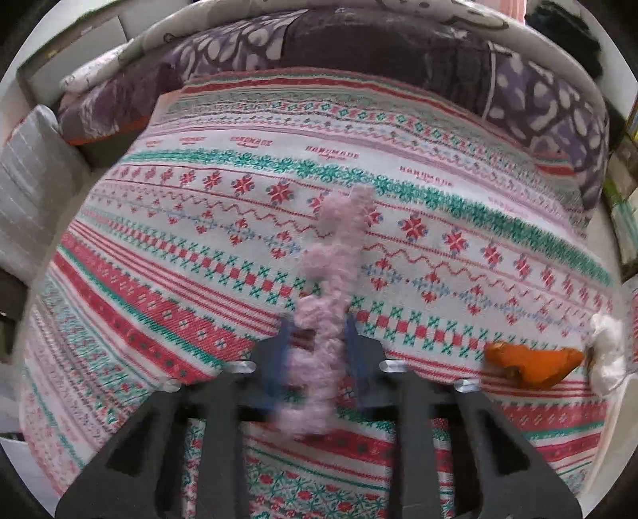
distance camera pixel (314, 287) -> ~131 millimetres.
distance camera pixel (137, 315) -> ~131 millimetres.
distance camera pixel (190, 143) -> ~196 millimetres.
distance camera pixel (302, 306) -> ~119 millimetres.
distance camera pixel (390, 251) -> ~135 millimetres.
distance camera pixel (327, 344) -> ~109 millimetres.
